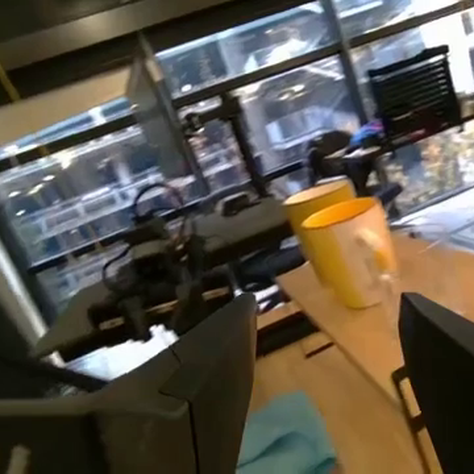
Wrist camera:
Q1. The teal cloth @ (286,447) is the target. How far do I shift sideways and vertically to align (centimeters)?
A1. Approximately 1.9 centimetres left and 34.1 centimetres down.

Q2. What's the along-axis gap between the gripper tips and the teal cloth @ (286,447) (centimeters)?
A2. The teal cloth @ (286,447): 27.7 centimetres.

